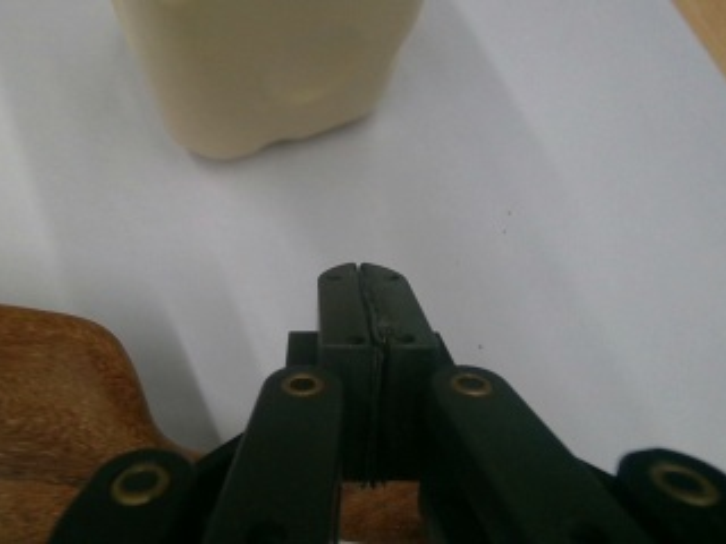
Input: What's the depth of the spot at (345, 35) in this frame? Give it in centimetres. Just the number.
Output: 12.8
Input: how far is it the spot at (184, 368) to the spot at (656, 436)
Give it in centimetres. Just the number.
Output: 16.0
Input: Depth estimate for the spot at (184, 368), please. Give it in centimetres. Just the number.
Output: 14.9
